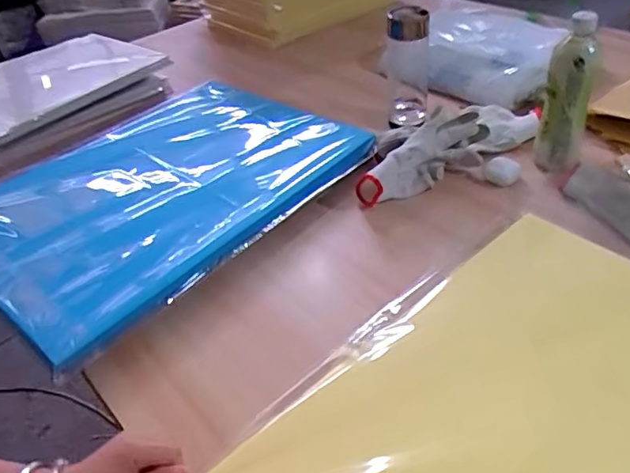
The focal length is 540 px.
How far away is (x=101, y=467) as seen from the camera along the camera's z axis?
44.1cm

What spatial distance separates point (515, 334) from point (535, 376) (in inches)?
2.02

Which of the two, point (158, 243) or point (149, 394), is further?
point (158, 243)

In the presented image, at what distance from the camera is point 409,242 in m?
0.69

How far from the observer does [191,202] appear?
74.3 centimetres

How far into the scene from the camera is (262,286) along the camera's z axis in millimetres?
670

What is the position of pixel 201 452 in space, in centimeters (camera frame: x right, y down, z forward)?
(-10.7, 20.4, 51.7)

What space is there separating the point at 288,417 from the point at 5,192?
57.7 cm

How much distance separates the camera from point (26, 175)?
0.84 metres

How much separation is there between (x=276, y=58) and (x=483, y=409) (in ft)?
3.28

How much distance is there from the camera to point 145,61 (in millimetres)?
1049

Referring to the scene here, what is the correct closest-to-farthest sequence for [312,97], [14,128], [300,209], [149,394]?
1. [149,394]
2. [300,209]
3. [14,128]
4. [312,97]

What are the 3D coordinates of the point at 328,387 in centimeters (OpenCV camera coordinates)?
(1.3, 14.8, 53.0)

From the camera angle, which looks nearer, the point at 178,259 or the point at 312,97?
the point at 178,259

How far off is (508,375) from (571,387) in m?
0.05

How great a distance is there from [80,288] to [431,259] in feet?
1.38

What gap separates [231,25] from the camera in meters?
1.39

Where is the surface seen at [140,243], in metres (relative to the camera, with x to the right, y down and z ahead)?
(-0.219, 0.008, 0.680)

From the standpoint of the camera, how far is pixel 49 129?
0.99 meters

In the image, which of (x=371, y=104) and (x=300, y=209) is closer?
(x=300, y=209)

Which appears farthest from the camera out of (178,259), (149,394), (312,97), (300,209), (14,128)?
(312,97)

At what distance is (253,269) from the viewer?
2.243 feet

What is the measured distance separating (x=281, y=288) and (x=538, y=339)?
29.6 cm
